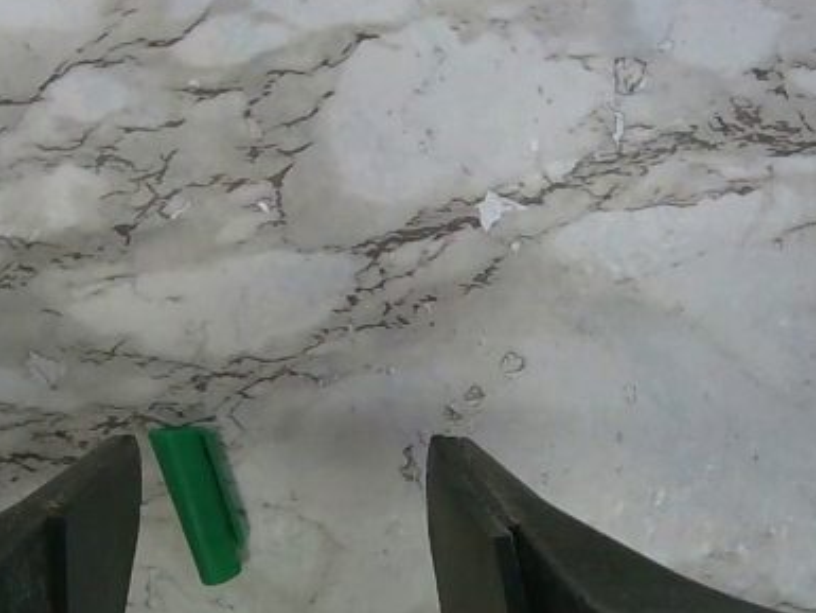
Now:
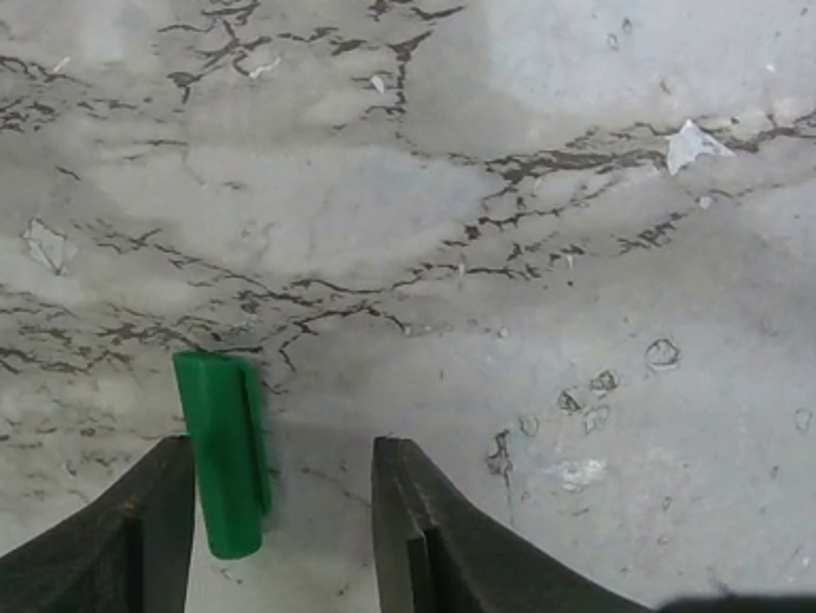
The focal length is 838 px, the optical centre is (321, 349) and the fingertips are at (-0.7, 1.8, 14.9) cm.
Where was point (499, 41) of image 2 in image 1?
[343, 160]
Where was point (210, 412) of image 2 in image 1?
[182, 471]
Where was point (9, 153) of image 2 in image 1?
[6, 306]
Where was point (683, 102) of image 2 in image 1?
[482, 178]
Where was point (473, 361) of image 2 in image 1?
[374, 396]
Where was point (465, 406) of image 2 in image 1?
[375, 431]
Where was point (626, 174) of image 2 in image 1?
[453, 237]
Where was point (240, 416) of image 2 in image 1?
[207, 471]
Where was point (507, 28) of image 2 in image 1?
[347, 150]
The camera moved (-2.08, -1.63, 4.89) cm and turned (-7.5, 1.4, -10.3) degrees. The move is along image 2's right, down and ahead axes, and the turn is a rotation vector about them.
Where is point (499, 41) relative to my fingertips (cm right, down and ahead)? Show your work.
Match in image 1: (343, 160)
Lens distortion: small
Corrected for the turn = (343, 160) rotated by (7.5, -1.4, 10.3) degrees = (368, 47)
Shift in x = 368 - 499 = -131 px
Pixels from centre = 368 - 321 = 47 px
Depth = (focal length · move right - pixels from centre · move ahead) / shift = (838 · (-2.08) - 47 · 4.89) / (-131) = (-1743.04 - 229.83) / (-131) = -1972.87 / (-131) = 15.1 cm
Right of the camera = (x - centre x) · depth / focal length = (499 - 321) · 15.1 / 838 = 3.2 cm
Down from the camera = (y - centre y) · depth / focal length = (41 - 349) · 15.1 / 838 = -5.5 cm
From the fingertips = (right, down, depth) - fingertips = (3.2, -5.5, 15.1) - (-0.7, 1.8, 14.9) = (3.9, -7.3, 0.2) cm
Would closing now pinch that exact spot? no
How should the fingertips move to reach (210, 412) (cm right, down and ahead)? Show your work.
Match in image 1: (182, 471)
Lens distortion: small
Corrected for the turn = (182, 471) rotated by (7.5, -1.4, 10.3) degrees = (152, 333)
Shift in y = 333 - 412 = -79 px
Pixels from centre = 333 - 349 = -16 px
Depth = (focal length · move down - pixels from centre · move ahead) / shift = (838 · (-1.63) - (-16) · 4.89) / (-79) = (-1365.94 - (-78.24)) / (-79) = -1287.7 / (-79) = 16.3 cm
Right of the camera = (x - centre x) · depth / focal length = (210 - 321) · 16.3 / 838 = -2.2 cm
Down from the camera = (y - centre y) · depth / focal length = (412 - 349) · 16.3 / 838 = 1.2 cm
From the fingertips = (right, down, depth) - fingertips = (-2.2, 1.2, 16.3) - (-0.7, 1.8, 14.9) = (-1.5, -0.6, 1.4) cm
Would closing now pinch that exact spot? maybe
